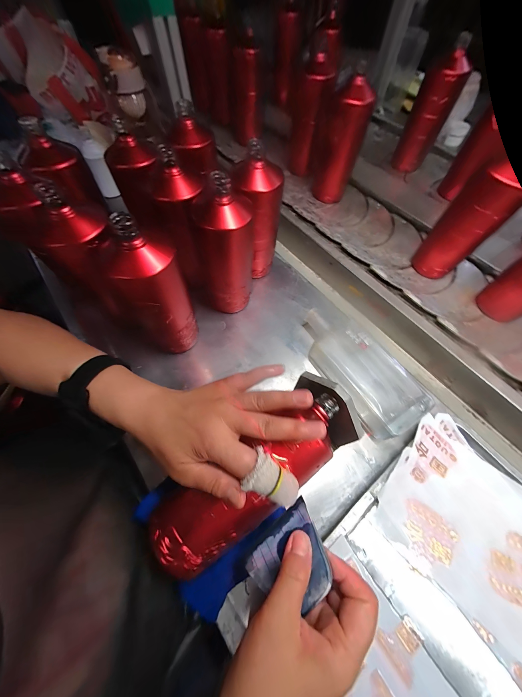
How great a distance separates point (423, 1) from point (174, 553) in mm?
1372

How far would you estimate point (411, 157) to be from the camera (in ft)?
2.037

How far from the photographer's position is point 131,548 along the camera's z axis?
246mm

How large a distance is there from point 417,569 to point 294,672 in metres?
0.217

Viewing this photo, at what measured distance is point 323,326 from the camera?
39.5cm

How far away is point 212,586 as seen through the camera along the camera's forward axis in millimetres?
233

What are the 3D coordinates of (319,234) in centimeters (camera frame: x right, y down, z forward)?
(12.4, -24.1, 51.0)

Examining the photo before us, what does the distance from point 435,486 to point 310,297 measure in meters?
0.354

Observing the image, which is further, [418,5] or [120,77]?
[418,5]

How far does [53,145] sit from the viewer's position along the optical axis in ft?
1.128

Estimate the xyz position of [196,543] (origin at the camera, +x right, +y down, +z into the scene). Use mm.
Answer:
(-57, 172, 212)

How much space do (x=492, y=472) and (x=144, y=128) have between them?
86.8cm

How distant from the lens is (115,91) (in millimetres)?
419

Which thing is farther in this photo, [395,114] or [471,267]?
[395,114]

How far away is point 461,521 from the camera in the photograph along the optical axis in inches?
12.26

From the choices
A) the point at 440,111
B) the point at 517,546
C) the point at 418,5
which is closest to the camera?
the point at 517,546

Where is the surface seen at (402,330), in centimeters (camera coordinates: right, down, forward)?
(25.8, -3.3, 43.8)

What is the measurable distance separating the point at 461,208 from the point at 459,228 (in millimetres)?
30

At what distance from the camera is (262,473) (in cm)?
18.8

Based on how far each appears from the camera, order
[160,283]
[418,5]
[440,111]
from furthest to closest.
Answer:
[418,5]
[440,111]
[160,283]

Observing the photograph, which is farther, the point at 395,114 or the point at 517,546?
the point at 395,114

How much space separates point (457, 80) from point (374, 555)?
0.889m

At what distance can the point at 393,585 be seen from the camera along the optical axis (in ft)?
0.919
